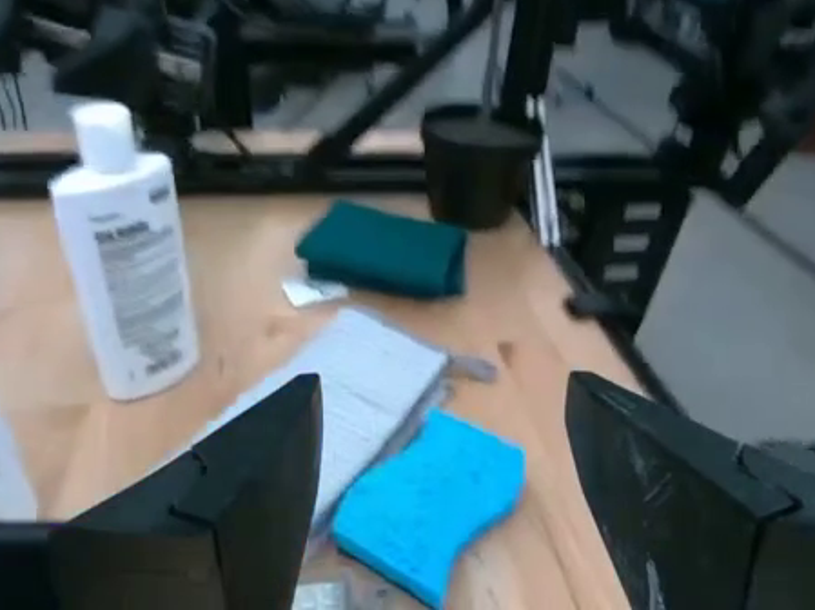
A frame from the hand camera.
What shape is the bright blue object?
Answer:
A block with pinched-in sides
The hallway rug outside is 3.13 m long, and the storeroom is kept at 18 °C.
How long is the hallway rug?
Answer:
The hallway rug is 3.13 m long.
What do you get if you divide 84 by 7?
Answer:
Dividing 84 by 7 gives 12.
Test item: indicate whether the dark green cloth located at (385, 245) is located left or right of the gripper.
Answer:
left
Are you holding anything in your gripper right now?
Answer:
No, my gripper is open and doesn't appear to be holding anything.
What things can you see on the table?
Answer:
I can see a white bottle, a folded dark green cloth, a folded light grey cloth, a blue sponge and a black pot.
